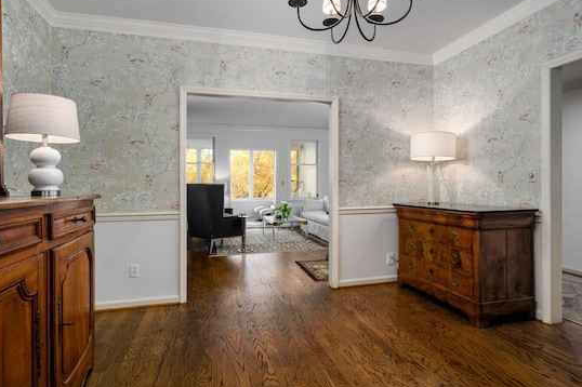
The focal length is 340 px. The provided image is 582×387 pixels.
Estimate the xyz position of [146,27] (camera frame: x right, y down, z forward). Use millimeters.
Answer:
(-1244, -1437, 3022)

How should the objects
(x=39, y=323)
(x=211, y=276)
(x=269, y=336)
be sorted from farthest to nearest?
1. (x=211, y=276)
2. (x=269, y=336)
3. (x=39, y=323)

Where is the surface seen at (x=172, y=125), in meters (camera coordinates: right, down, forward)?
(-1.05, -0.60, 3.09)

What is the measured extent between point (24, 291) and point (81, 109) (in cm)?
226

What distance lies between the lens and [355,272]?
3.52 meters

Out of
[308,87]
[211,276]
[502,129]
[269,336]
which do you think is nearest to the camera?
[269,336]

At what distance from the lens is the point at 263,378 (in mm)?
1842

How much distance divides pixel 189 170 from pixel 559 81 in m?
7.09

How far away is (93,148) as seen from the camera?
9.69ft

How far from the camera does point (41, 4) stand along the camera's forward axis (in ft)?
8.72

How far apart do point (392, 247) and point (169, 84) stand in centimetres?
271

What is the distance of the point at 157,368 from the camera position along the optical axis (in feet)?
6.52

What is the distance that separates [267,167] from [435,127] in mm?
5323

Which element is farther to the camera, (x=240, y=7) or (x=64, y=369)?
(x=240, y=7)

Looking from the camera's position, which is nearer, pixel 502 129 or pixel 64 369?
pixel 64 369

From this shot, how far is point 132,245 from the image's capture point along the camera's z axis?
3.02 meters

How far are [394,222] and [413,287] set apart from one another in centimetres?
72

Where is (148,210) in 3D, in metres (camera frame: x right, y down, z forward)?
(-1.25, 0.15, 3.05)

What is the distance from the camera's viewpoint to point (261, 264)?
4512 millimetres

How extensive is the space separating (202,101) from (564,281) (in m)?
5.53

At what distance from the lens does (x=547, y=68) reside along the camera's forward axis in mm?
2459

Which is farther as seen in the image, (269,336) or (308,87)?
(308,87)

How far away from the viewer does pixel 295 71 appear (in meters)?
3.35
